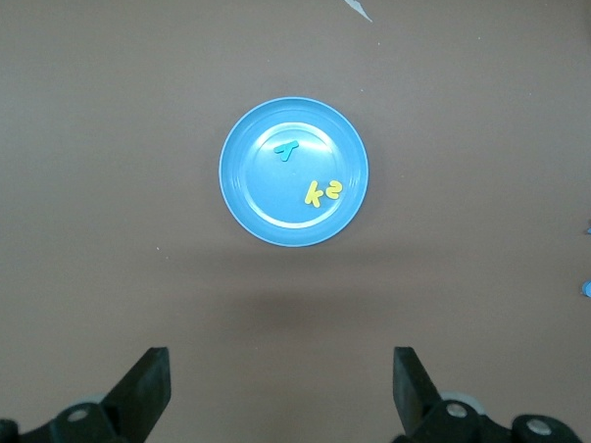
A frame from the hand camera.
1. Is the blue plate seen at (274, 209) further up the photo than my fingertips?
Yes.
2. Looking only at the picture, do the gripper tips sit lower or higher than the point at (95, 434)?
Higher.
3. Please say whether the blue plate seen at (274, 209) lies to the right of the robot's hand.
No.
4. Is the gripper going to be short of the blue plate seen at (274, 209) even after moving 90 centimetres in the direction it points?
No.
